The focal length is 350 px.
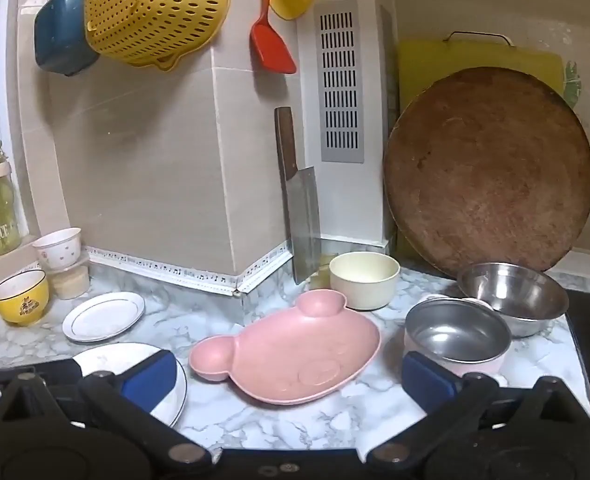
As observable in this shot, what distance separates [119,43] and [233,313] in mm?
411

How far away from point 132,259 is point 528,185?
712 millimetres

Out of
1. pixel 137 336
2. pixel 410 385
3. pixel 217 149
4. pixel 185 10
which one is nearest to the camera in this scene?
pixel 410 385

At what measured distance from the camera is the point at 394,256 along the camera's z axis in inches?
27.53

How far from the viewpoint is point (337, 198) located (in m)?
0.645

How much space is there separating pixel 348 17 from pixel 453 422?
0.631 meters

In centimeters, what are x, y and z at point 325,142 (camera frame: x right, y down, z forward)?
(5.6, -17.8, 61.9)

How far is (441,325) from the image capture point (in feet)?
1.313

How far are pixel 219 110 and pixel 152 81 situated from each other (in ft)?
0.432

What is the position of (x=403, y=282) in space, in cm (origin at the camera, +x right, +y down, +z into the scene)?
(19.8, 7.4, 60.8)

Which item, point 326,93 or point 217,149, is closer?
point 217,149

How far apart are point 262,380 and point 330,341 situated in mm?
110

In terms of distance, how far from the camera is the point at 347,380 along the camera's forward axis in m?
0.344

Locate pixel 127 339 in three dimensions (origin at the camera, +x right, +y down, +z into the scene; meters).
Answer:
(-0.259, 0.149, 0.476)

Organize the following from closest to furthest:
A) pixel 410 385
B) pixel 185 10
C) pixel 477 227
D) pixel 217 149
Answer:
1. pixel 410 385
2. pixel 185 10
3. pixel 217 149
4. pixel 477 227

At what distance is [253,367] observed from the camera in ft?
1.307

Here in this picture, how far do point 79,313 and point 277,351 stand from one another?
38.5cm

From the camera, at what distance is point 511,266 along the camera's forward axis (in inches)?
19.92

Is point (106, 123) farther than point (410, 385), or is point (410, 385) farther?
point (106, 123)

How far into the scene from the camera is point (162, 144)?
47.0cm

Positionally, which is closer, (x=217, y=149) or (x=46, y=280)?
(x=217, y=149)

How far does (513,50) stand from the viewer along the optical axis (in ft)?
1.590

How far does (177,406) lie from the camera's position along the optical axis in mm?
331
